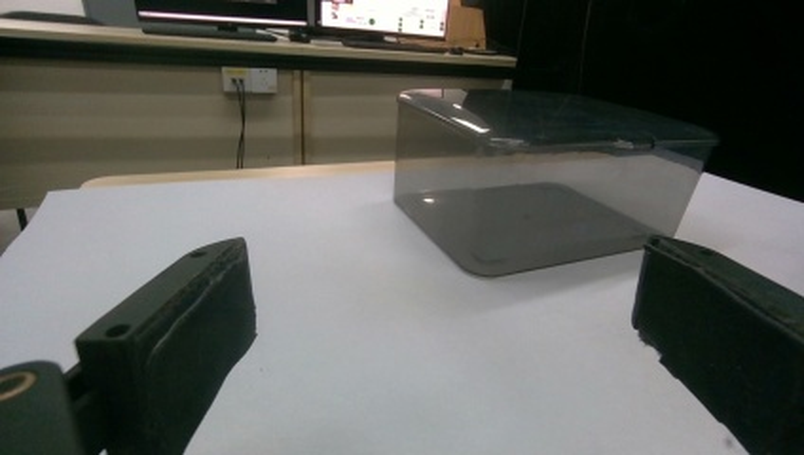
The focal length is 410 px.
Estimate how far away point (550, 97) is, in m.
0.410
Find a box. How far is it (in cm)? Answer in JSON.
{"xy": [545, 179], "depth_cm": 27.1}
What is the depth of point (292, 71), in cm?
140.8
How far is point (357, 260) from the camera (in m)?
0.303
